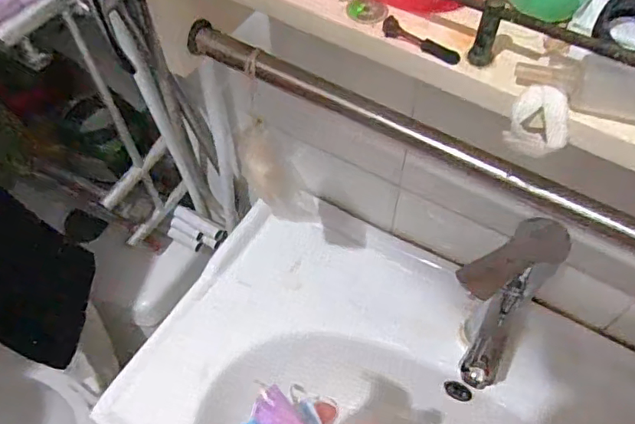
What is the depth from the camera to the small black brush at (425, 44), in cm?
26.2
